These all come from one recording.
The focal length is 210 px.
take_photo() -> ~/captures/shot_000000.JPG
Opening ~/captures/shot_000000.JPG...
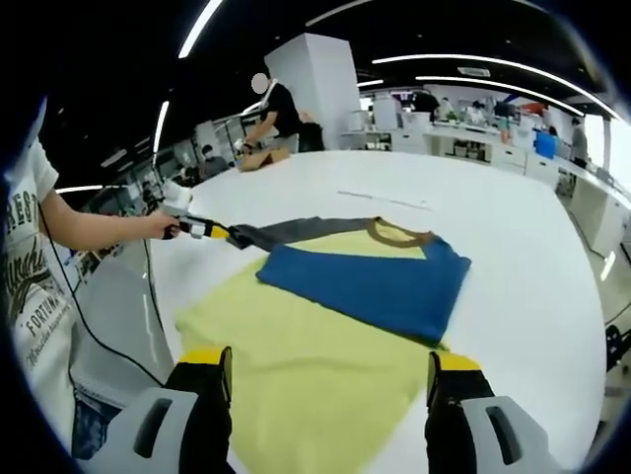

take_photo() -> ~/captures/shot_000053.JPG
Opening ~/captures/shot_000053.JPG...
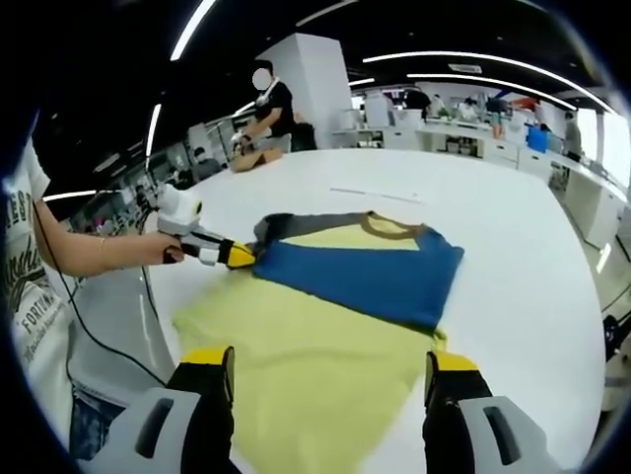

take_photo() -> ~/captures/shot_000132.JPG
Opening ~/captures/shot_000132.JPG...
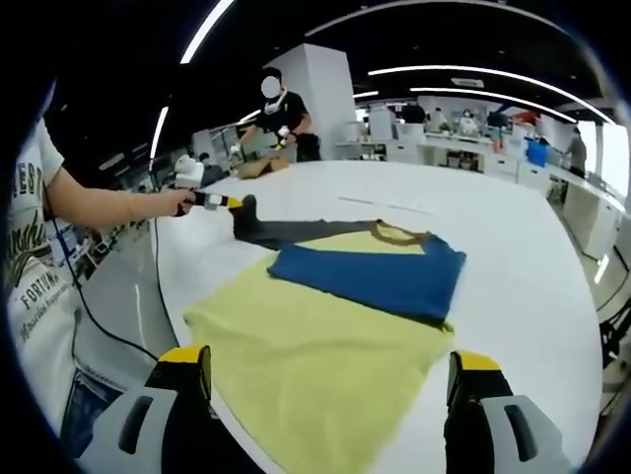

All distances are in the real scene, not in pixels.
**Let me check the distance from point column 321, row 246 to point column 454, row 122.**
roughly 6003 mm

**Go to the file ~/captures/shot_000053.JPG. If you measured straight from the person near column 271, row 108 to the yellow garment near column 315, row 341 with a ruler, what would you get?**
About 1702 mm, straight-line.

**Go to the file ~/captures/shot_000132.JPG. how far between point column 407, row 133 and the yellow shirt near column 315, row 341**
About 2538 mm.

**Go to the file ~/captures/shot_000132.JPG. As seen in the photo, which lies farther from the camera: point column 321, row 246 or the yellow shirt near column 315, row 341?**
That's point column 321, row 246.

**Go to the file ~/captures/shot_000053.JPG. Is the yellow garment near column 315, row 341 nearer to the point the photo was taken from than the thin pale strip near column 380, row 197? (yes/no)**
yes

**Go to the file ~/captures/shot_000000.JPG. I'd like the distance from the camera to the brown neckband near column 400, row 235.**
Close to 374 mm.

